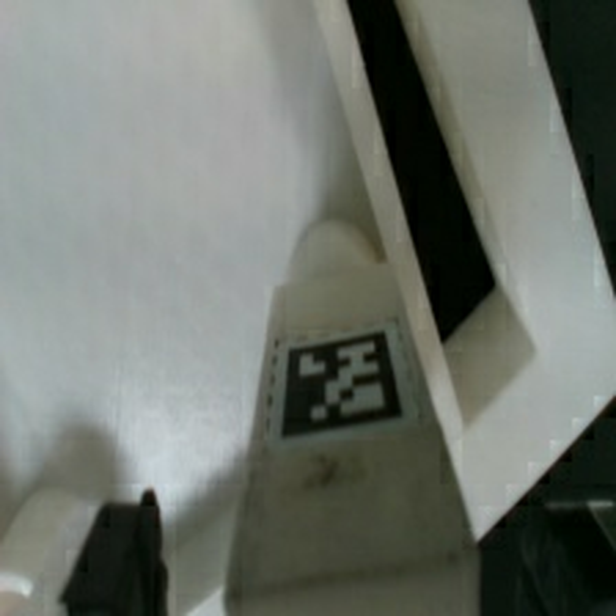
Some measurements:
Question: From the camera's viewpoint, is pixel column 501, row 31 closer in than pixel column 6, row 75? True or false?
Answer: true

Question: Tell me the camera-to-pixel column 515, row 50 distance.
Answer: 98 mm

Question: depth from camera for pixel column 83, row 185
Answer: 130 mm

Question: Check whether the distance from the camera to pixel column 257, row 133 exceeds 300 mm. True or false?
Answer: false

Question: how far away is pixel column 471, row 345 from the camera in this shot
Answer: 120 mm

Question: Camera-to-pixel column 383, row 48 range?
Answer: 117 mm

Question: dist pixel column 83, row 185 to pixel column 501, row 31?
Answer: 116 mm

